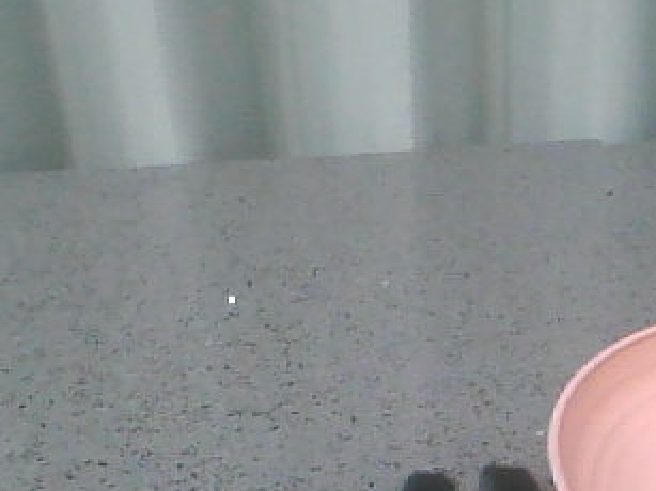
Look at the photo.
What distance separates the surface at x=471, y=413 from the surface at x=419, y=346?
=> approximately 2.2 in
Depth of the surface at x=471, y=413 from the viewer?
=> approximately 15.6 in
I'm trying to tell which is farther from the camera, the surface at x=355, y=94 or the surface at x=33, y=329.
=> the surface at x=355, y=94
